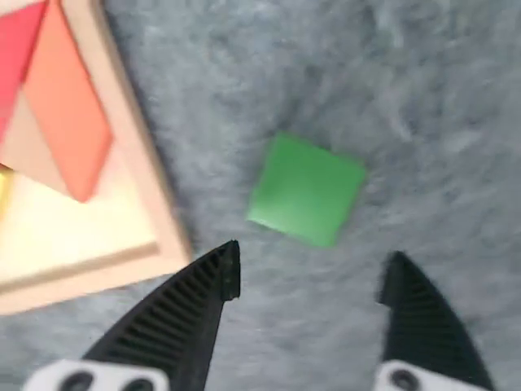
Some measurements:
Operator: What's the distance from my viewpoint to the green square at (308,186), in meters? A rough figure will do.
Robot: 0.14 meters
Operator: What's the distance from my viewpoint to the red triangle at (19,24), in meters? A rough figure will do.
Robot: 0.13 meters
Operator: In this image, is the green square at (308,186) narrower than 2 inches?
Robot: Yes
